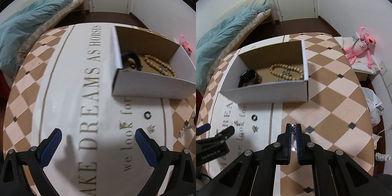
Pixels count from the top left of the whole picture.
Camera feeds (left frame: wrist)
From this vantage point, how far off is the white lettered runner located at (x=82, y=90)?
[1] 3.8 in
[2] 10.6 in
[3] 6.4 in
[4] 2.3 in
3
From the camera, how far is the spot at (x=93, y=122)?
[1] 5.5 in
[2] 9.0 in
1
Find the depth of the spot at (x=104, y=162).
[1] 4.5 in
[2] 13.2 in
[3] 7.7 in
1
How far is the white lettered runner located at (x=82, y=90) from the spot at (x=104, y=162)?
[1] 5.0 in
[2] 2.3 in
1
Looking at this photo, what's the depth of the spot at (x=114, y=87)?
[1] 5.1 in
[2] 11.1 in
[3] 3.4 in
[4] 7.5 in
1
